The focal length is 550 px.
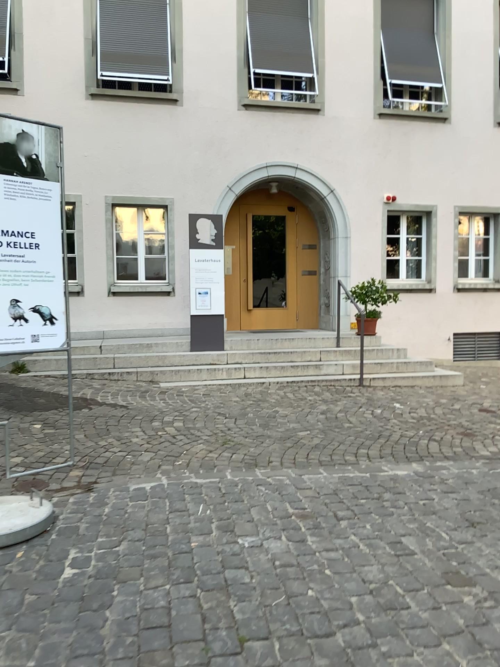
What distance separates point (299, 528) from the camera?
309 cm

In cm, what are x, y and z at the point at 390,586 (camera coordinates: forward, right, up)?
(246, 63, -115)

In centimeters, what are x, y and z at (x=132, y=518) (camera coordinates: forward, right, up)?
(317, -66, -110)

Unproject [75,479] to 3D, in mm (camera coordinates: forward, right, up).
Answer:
(3818, -1194, -1055)

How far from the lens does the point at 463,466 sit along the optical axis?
14.4 feet

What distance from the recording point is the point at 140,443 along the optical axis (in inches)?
187

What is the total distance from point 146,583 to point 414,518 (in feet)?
5.48

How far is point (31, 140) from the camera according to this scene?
3121 millimetres

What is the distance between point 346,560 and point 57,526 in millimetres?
1566

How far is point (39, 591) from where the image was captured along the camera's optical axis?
7.70 feet

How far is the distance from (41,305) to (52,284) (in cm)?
13

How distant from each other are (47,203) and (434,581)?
2.82m

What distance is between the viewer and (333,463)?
444 centimetres

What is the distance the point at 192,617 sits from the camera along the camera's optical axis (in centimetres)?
217

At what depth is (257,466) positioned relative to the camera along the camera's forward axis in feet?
14.1

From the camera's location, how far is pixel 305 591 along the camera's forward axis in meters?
2.38
